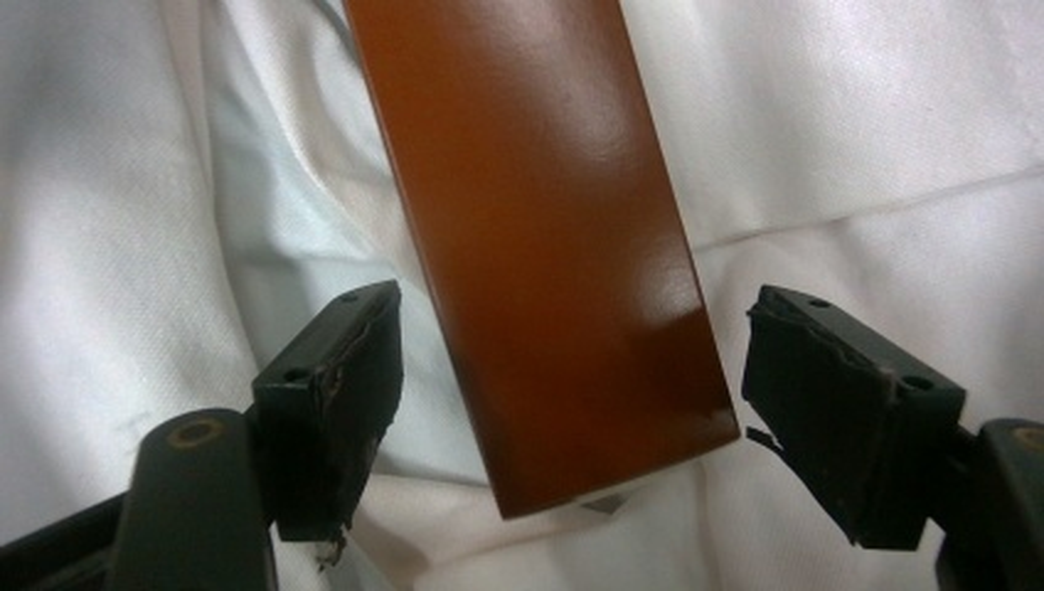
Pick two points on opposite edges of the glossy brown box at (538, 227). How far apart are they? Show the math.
Physical span ≈ 4.8 cm
Endpoints: (421, 262), (669, 190)
Apparent span = √((669 − 421)² + (262 − 190)²) = 258 px
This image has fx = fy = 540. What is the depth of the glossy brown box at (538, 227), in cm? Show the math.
Distance from the camera = focal length × physical span / apparent span = 540 × 4.8 / 258 = 10.0 cm
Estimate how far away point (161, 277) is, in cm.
11.9
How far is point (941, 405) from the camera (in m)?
0.064
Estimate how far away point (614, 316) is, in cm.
10.2
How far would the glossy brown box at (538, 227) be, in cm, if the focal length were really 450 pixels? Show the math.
Distance from the camera = focal length × physical span / apparent span = 450 × 4.8 / 258 = 8.4 cm
